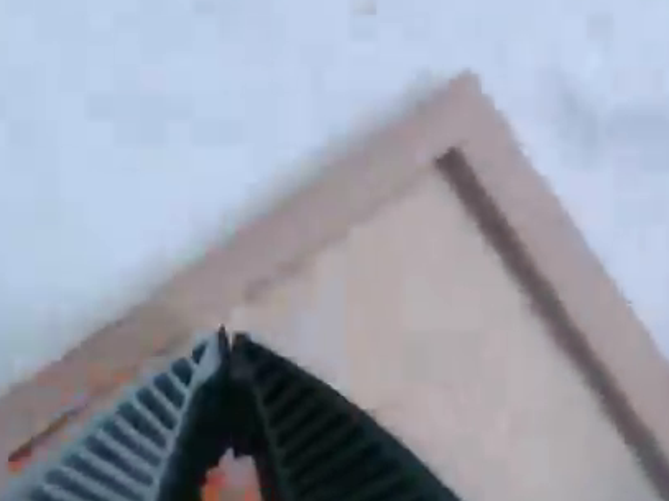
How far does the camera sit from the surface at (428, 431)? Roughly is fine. 15 cm
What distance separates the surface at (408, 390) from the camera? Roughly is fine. 15 cm
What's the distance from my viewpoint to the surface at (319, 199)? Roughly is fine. 14 cm
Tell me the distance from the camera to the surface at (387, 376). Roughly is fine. 15 cm
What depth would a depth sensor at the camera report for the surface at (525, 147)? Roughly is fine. 15 cm
